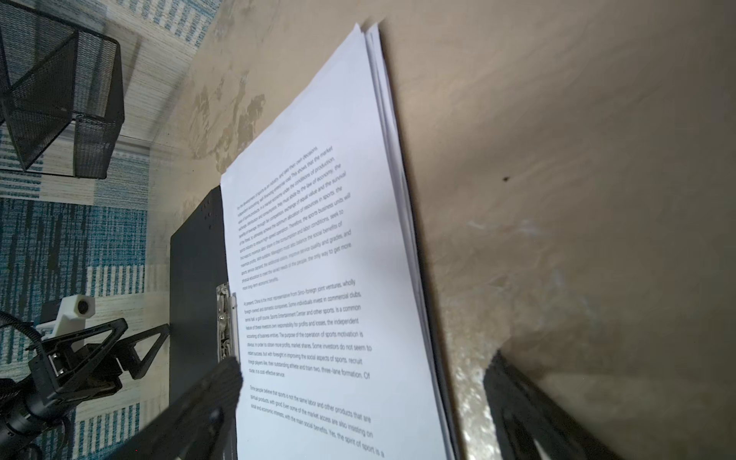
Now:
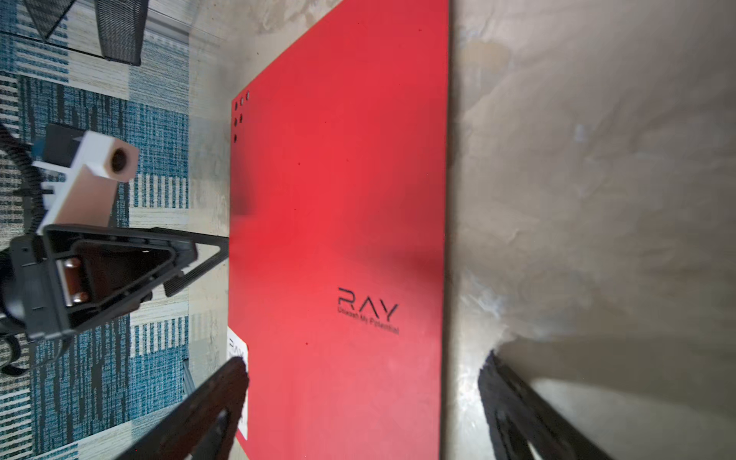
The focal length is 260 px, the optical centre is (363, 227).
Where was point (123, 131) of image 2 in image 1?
[85, 231]
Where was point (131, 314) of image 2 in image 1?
[78, 408]
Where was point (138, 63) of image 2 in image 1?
[104, 177]
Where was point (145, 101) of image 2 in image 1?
[108, 204]
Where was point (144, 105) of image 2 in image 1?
[107, 207]
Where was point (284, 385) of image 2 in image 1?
hidden
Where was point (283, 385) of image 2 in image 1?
hidden
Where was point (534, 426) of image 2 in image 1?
on the gripper
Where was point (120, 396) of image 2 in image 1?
out of view
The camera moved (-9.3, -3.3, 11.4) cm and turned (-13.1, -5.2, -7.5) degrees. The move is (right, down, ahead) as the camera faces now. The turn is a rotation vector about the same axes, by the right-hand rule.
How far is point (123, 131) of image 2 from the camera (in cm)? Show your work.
Match in image 1: (85, 231)
Lens distortion: small
Corrected for the turn = (85, 231) rotated by (13.1, 5.2, 7.5) degrees = (128, 140)
Parallax in y = 140 - 131 = 9 px, too small to triangulate
Depth by eye ≈ 55.0 cm
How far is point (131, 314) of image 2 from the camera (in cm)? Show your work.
Match in image 1: (78, 408)
Lens distortion: small, but non-square pixels can throw off triangulation
Depth by eye ≈ 58.7 cm
